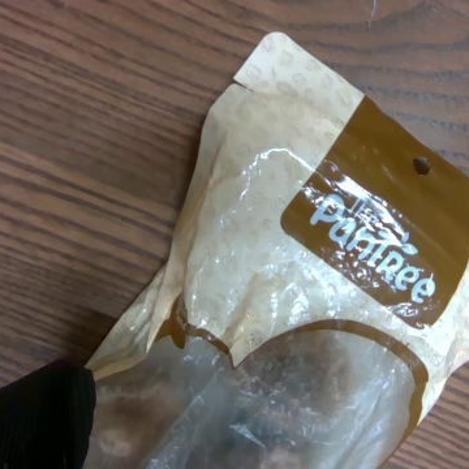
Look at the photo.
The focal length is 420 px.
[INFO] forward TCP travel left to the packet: 60 millimetres
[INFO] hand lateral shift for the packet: right: 22 millimetres
